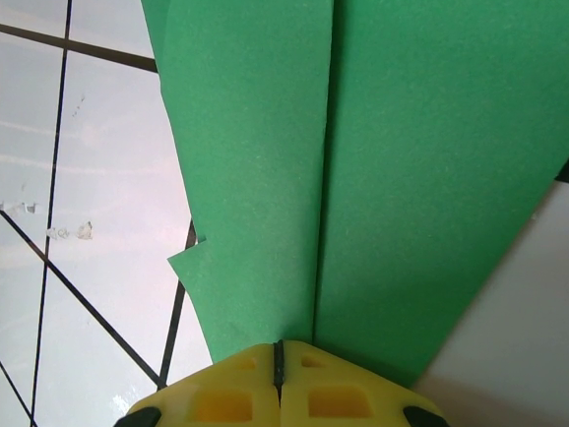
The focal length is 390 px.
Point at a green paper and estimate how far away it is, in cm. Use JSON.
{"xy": [453, 116], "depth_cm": 6.7}
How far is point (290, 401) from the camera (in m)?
0.065
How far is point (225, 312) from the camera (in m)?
0.105
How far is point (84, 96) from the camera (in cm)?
15.3
